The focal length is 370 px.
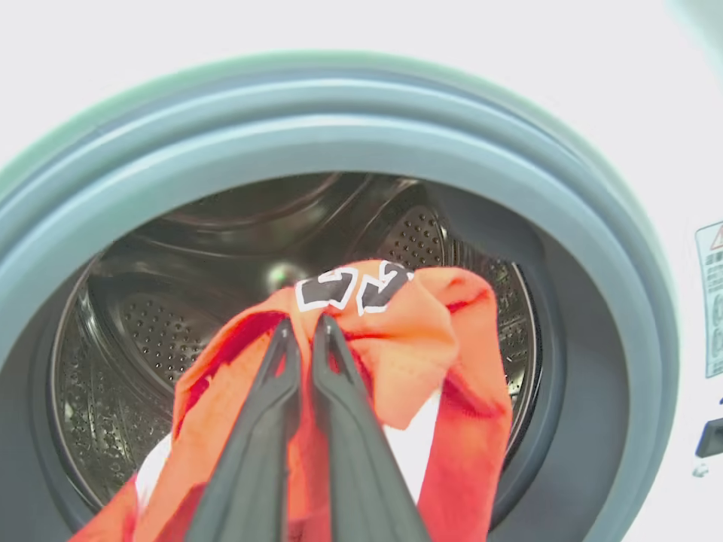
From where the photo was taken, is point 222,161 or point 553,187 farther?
point 553,187

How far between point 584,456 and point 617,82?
17.7 cm

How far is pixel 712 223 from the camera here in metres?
0.149

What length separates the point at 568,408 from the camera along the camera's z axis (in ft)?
0.688

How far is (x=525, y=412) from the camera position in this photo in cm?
24.6

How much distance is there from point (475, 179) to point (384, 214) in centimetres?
31.2

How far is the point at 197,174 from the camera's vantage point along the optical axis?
90 mm

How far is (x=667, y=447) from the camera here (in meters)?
0.190

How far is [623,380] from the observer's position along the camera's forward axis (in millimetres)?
169

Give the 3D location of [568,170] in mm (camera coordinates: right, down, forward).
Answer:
(64, -31, 120)

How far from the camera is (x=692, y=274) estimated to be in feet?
0.510

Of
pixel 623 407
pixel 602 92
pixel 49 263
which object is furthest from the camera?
pixel 623 407

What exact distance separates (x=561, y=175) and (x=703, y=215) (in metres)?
0.070

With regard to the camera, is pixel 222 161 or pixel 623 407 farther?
pixel 623 407

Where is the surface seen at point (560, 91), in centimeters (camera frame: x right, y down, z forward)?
(6.0, -5.5, 11.6)

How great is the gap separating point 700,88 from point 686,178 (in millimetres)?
30

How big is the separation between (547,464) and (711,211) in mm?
158

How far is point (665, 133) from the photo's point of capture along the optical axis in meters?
0.129

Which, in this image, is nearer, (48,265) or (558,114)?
(48,265)

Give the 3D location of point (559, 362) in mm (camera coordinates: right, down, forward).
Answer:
(107, 50, 213)

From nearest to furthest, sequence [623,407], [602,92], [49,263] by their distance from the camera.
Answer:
[49,263] → [602,92] → [623,407]

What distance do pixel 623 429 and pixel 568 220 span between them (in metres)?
0.114

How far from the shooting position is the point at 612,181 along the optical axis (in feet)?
0.429
